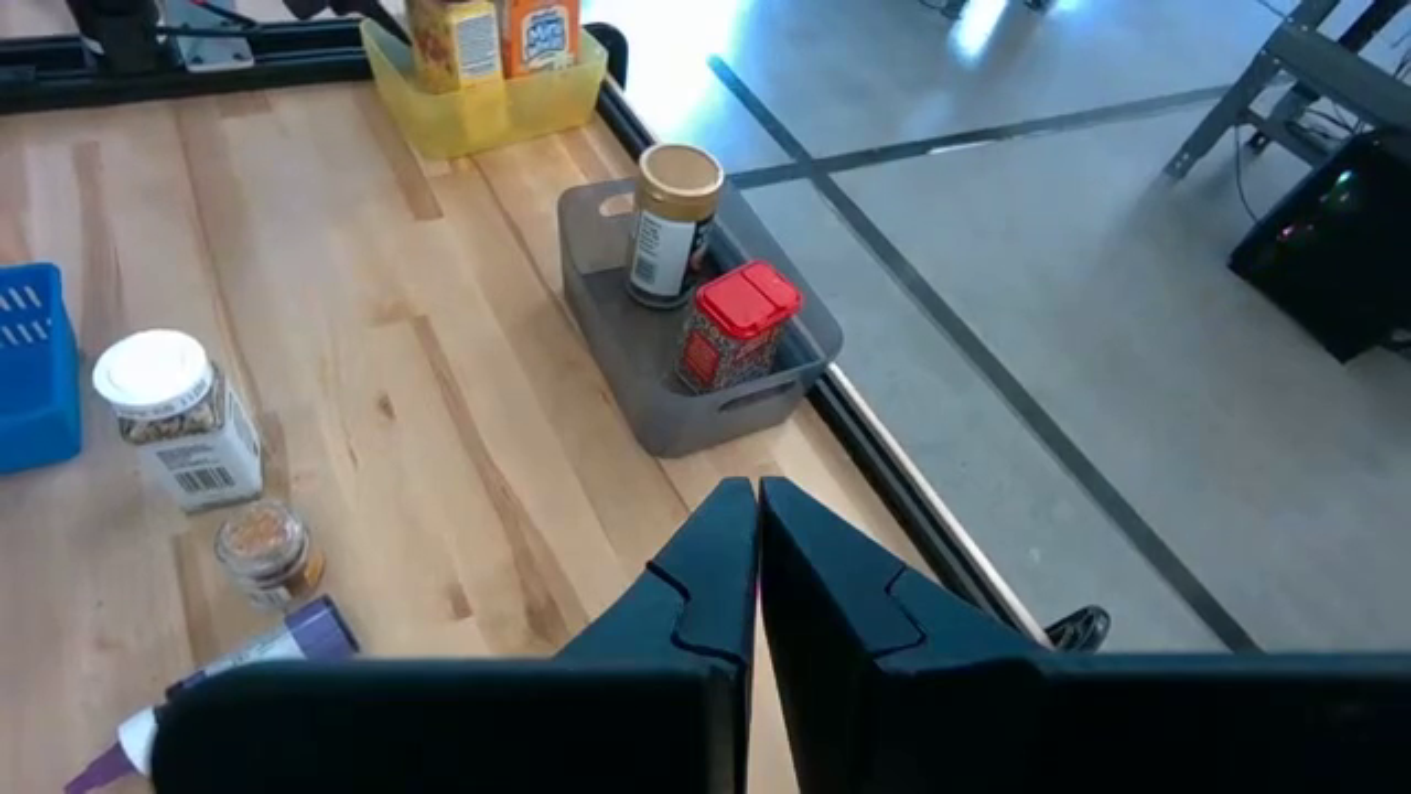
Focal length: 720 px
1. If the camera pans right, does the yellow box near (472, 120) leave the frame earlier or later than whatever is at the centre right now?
earlier
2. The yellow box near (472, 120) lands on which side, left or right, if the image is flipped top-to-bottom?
left
